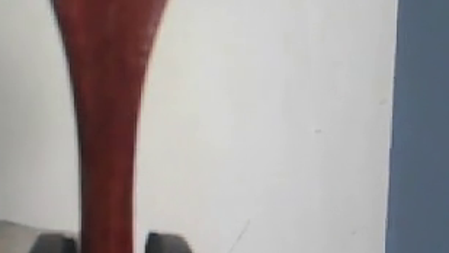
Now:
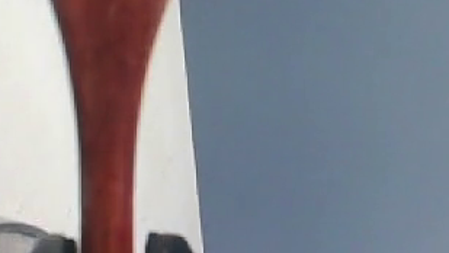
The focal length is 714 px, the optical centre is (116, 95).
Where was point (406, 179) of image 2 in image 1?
out of view
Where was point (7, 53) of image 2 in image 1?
[177, 76]
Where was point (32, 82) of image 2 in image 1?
[199, 112]
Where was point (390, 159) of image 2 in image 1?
out of view
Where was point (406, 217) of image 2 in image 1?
out of view
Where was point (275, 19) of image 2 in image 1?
out of view
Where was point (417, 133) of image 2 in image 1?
out of view
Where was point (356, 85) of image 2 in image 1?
out of view
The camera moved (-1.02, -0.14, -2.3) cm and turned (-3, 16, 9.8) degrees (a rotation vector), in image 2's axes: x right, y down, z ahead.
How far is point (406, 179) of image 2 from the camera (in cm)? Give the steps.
In image 1: out of view, so can't triangulate
Estimated depth ≈ 74.4 cm
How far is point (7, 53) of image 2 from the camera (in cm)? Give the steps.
In image 1: (177, 76)
Lens distortion: small
Corrected for the turn = (177, 76) rotated by (3, -16, -9.8) degrees = (-31, 45)
Parallax in x = -31 − 7 = -38 px
Pixels from centre = -31 − 116 = -147 px
Depth = (focal length × move right − pixels from centre × move ahead) ÷ parallax = (714 × (-1.02) − (-147) × (-2.3)) ÷ (-38) = (-728.28 − 338.1) ÷ (-38) = -1066.38 ÷ (-38) = 28.1 cm
